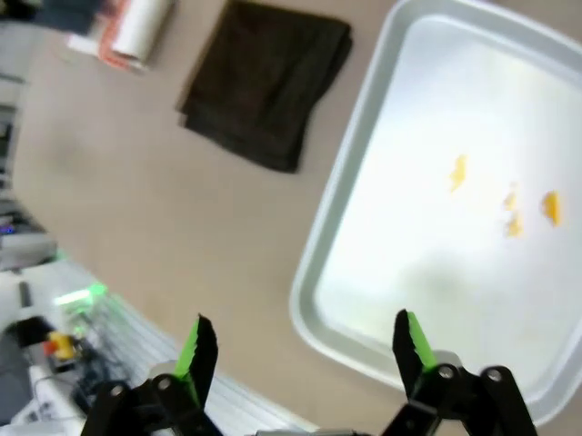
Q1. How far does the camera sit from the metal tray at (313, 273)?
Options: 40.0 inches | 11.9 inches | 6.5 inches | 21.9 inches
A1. 11.9 inches

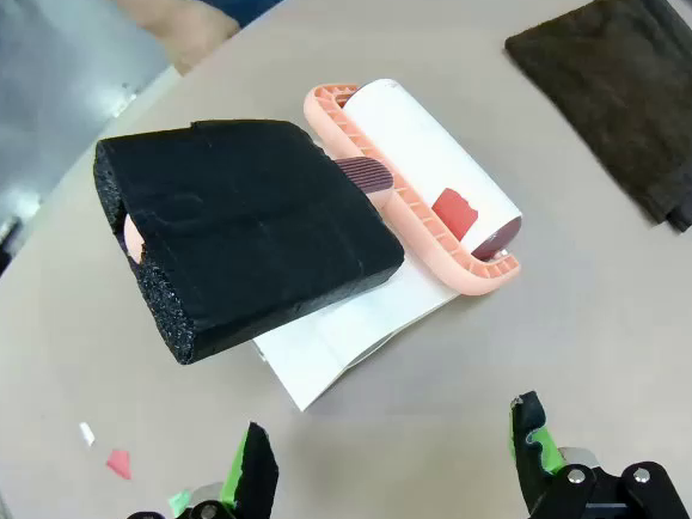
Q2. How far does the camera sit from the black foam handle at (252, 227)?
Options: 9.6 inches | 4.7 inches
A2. 4.7 inches

